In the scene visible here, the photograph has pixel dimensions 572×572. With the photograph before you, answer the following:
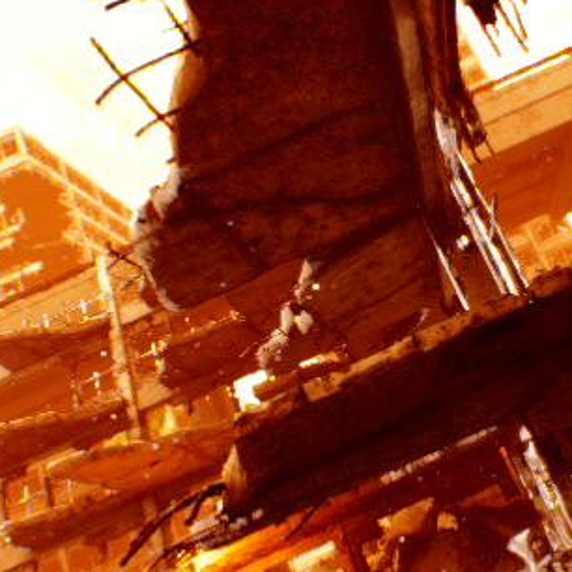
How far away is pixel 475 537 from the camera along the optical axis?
520 inches

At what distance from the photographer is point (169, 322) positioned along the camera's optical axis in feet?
70.2

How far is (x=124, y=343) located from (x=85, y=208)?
138ft

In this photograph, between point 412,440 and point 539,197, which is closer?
point 412,440

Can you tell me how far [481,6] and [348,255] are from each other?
528cm

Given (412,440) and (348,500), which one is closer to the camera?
(412,440)

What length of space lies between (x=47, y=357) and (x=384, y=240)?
1717cm

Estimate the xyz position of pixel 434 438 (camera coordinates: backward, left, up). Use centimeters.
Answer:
(-448, -117, -120)

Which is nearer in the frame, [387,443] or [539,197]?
[387,443]

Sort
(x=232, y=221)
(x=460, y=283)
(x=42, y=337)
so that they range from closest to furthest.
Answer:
(x=232, y=221)
(x=460, y=283)
(x=42, y=337)

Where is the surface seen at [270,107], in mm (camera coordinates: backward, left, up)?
(-5176, 76, 1471)

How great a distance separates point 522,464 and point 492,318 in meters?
9.59

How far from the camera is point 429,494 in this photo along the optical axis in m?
15.7

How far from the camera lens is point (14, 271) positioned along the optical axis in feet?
171

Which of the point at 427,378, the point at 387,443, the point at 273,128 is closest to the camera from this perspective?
the point at 427,378

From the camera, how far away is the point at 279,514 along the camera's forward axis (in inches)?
217

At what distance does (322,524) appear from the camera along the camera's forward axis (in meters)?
15.7

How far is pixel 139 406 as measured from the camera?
66.3 feet

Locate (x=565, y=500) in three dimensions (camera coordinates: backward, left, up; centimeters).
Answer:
(-605, -309, -238)

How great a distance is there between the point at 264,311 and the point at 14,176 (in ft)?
148

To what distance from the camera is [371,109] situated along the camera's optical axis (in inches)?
221

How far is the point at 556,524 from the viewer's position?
10.1m

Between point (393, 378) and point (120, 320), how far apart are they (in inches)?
794
